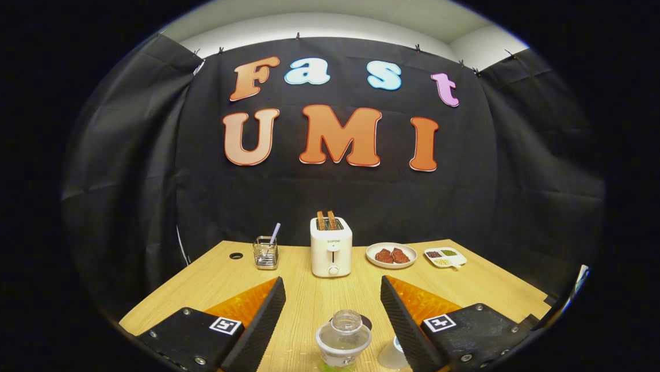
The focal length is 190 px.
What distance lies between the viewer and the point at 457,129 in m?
0.778

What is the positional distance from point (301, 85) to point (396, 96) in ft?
1.453

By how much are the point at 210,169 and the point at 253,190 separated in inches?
9.76

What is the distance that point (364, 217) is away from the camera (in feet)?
2.497

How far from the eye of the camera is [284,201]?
2.454 ft

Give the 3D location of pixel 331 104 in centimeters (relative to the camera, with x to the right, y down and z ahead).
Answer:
(0.5, -40.5, 74.6)

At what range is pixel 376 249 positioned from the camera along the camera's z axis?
621 mm

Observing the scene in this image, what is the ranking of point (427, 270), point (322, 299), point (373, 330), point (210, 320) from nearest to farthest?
point (210, 320) → point (373, 330) → point (322, 299) → point (427, 270)

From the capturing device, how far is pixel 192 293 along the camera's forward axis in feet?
0.942

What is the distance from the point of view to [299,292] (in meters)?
0.375

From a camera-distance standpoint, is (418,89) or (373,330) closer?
(373,330)

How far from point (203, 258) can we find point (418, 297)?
26.19 inches

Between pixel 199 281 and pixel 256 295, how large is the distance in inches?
17.14

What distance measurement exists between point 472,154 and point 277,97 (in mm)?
1014

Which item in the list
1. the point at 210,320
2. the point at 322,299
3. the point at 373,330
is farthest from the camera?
the point at 322,299

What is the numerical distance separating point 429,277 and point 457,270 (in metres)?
0.133

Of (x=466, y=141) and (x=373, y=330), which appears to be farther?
(x=466, y=141)

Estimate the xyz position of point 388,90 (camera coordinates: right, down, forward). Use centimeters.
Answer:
(27.2, -53.0, 75.9)

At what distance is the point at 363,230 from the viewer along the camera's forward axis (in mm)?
763

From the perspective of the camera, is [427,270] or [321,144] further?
[321,144]

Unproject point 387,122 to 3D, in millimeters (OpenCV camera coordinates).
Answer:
(248, -319, 754)

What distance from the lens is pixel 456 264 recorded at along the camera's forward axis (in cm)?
48.1

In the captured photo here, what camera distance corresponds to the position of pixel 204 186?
72.4 centimetres
